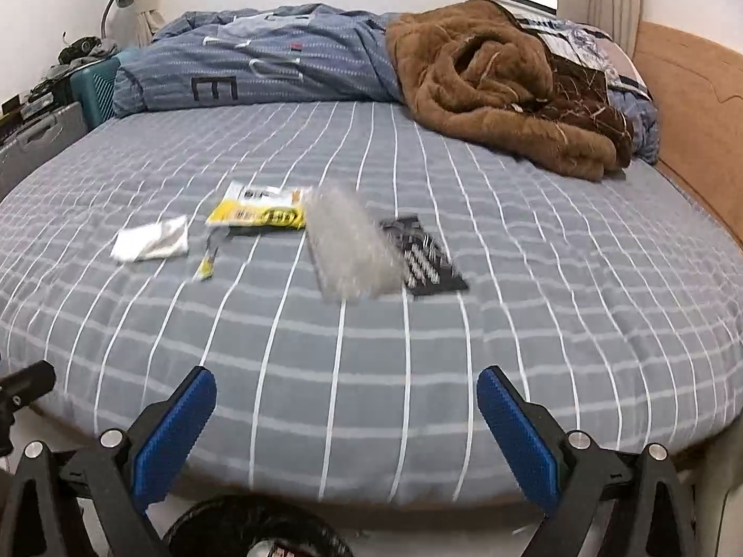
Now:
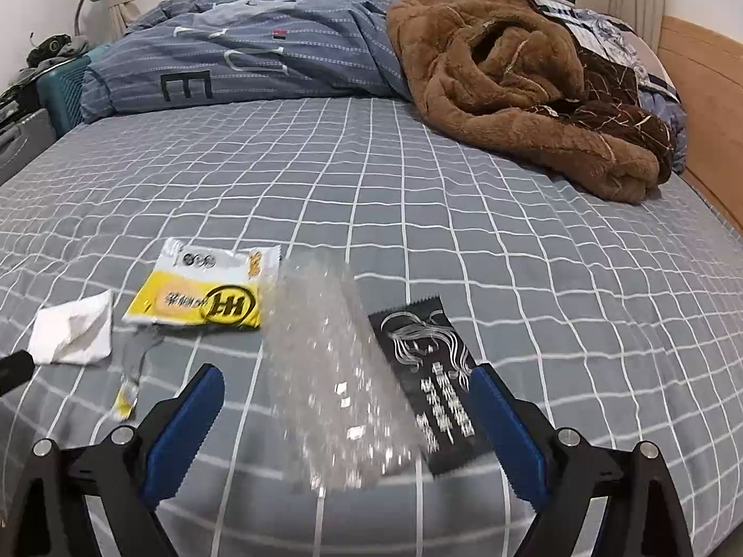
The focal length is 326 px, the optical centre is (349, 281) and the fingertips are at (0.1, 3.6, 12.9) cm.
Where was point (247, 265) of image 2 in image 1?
[290, 197]
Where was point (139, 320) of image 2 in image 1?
[216, 224]
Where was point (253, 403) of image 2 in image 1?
[299, 263]
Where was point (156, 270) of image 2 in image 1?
[225, 200]
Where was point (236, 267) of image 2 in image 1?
[282, 198]
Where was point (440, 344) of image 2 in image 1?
[417, 238]
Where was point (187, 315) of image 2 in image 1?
[251, 221]
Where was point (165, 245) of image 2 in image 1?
[229, 188]
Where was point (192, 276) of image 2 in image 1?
[252, 203]
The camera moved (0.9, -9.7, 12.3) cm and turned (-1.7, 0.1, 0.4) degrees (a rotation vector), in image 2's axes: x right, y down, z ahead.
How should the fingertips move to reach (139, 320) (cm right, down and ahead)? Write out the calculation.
Same point in image 1: (216, 224)
Lens distortion: too large to triangulate
Estimated depth ≈ 19.6 cm
Right of the camera ≈ -15.0 cm
Down from the camera ≈ 2.8 cm
From the fingertips = (right, down, depth) − fingertips = (-15.0, 2.8, 19.6) − (0.1, 3.6, 12.9) = (-15.1, -0.8, 6.7) cm
Is that point where the fingertips would close? no
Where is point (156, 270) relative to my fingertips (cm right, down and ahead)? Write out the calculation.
Same point in image 1: (225, 200)
Lens distortion: too large to triangulate
Estimated depth ≈ 23.2 cm
Right of the camera ≈ -15.7 cm
Down from the camera ≈ -0.9 cm
From the fingertips = (right, down, depth) − fingertips = (-15.7, -0.9, 23.2) − (0.1, 3.6, 12.9) = (-15.8, -4.5, 10.3) cm
Is that point where the fingertips would close? no
